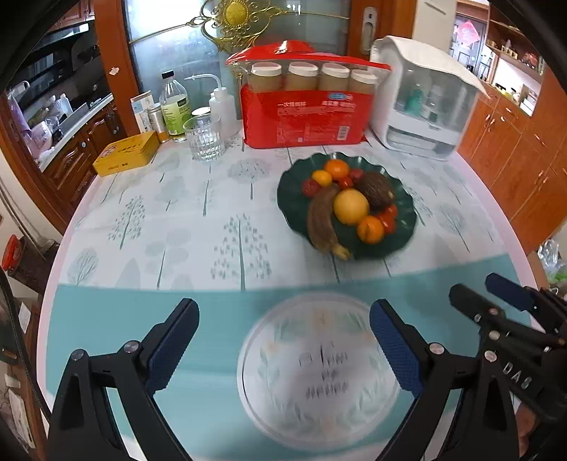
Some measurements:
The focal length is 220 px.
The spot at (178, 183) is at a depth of 40.3 cm.
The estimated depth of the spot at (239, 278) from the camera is 28.6 cm.
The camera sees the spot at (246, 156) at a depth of 45.4 cm.
